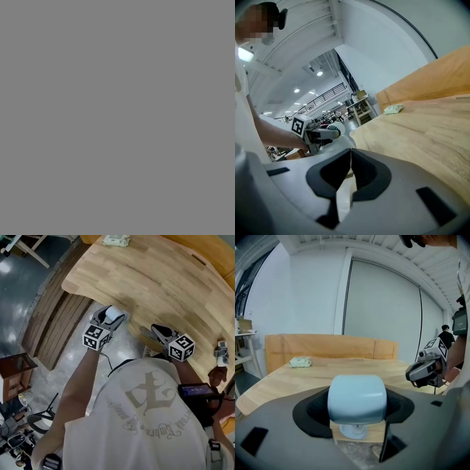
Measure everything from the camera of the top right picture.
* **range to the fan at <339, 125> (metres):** 0.24
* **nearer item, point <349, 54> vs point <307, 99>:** point <349, 54>
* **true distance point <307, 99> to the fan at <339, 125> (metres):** 6.15
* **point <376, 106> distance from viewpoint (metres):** 1.52
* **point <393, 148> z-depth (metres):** 0.26
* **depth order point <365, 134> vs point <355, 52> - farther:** point <355, 52>
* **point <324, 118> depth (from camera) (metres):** 4.89
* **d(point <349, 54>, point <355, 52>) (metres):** 0.36
